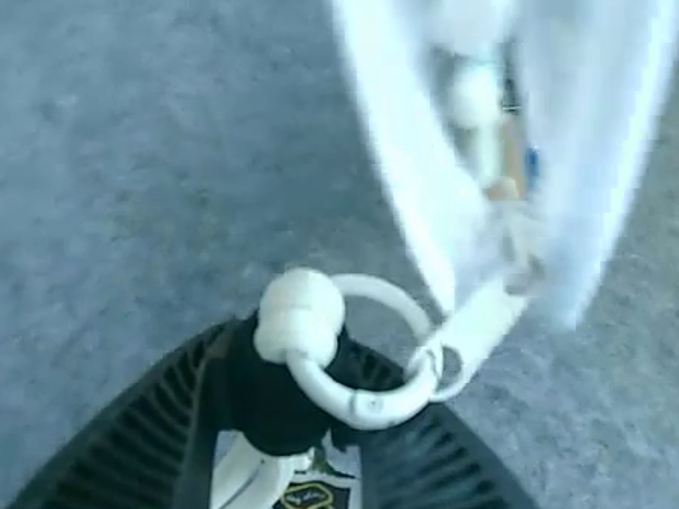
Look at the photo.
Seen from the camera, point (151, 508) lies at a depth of 8.5 centimeters.
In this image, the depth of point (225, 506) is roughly 12.2 centimeters.
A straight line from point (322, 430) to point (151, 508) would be 3.2 centimeters long.
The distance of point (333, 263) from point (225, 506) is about 14.0 centimeters.
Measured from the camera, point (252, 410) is 11.0 centimeters away.
